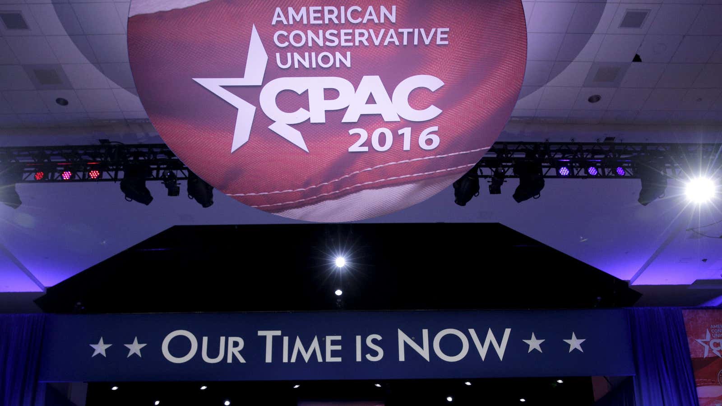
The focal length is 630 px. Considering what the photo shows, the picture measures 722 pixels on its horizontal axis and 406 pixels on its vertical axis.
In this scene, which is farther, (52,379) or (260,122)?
(52,379)

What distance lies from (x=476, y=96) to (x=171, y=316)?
6.24 m

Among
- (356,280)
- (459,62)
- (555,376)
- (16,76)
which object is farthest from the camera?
(356,280)

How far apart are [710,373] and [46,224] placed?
8282 millimetres

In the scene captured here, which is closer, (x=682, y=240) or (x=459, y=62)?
(x=459, y=62)

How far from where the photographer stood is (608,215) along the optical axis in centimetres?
766

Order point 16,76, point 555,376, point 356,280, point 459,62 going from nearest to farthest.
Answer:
point 459,62 < point 16,76 < point 555,376 < point 356,280

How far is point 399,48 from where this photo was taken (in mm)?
1766

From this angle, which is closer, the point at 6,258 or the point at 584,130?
the point at 584,130

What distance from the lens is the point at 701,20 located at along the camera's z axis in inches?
201

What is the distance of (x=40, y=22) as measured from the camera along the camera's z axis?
199 inches

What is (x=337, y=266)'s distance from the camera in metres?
8.22

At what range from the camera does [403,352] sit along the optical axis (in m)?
7.13

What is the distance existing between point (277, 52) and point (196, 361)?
19.7 ft

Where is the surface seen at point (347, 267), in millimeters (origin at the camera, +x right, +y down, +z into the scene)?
(-174, 842, 8266)

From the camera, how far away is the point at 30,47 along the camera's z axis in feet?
17.5

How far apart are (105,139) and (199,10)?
5.31 m

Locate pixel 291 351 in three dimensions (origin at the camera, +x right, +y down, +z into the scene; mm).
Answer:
(-788, 1676, 7141)

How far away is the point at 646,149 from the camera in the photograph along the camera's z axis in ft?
21.4

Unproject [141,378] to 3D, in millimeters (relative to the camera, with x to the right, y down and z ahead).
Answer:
(-2417, 1939, 6965)

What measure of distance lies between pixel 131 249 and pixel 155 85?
7.03m

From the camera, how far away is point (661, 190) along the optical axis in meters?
6.46

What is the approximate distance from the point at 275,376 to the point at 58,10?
4270 mm
